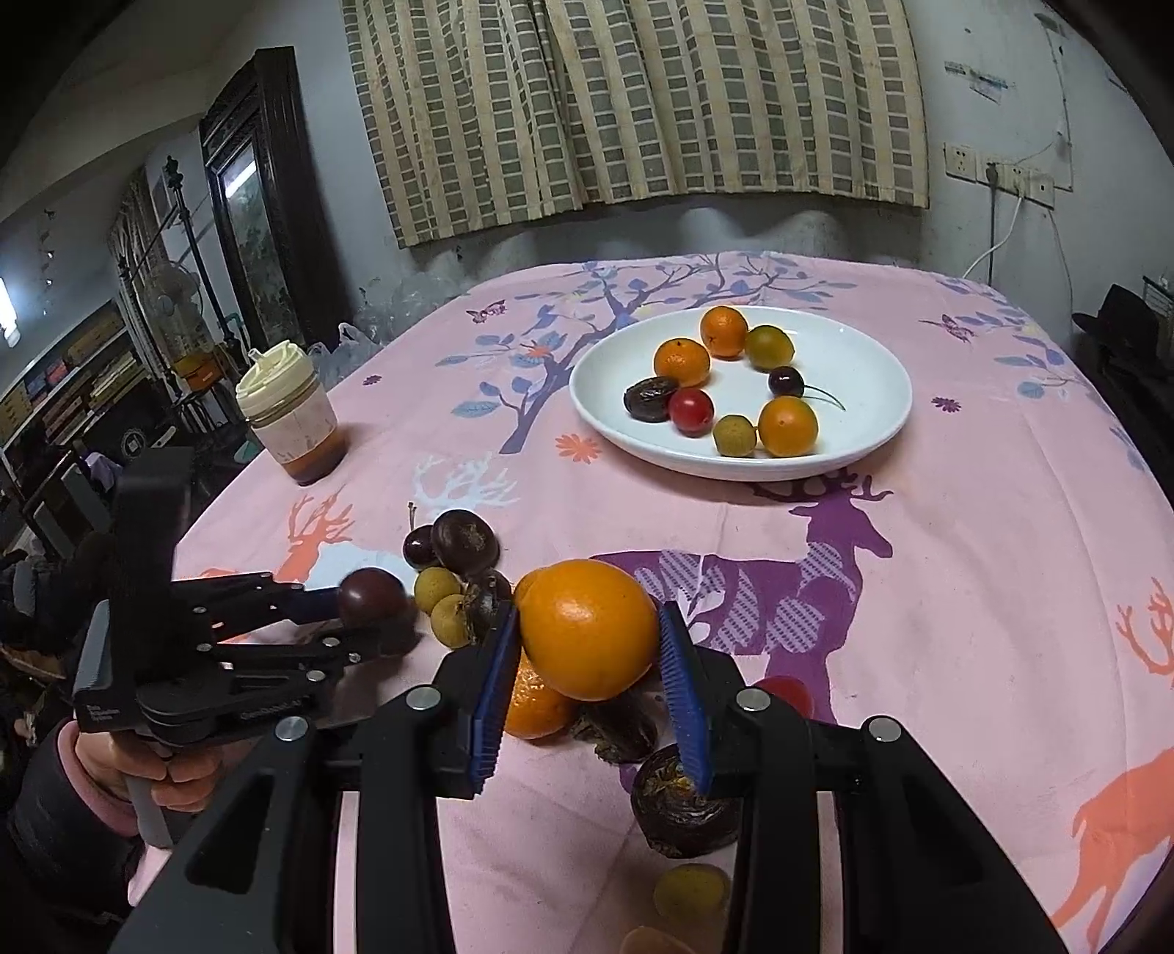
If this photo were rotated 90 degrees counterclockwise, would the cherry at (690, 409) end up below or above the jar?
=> Above.
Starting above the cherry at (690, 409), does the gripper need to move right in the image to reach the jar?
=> No.
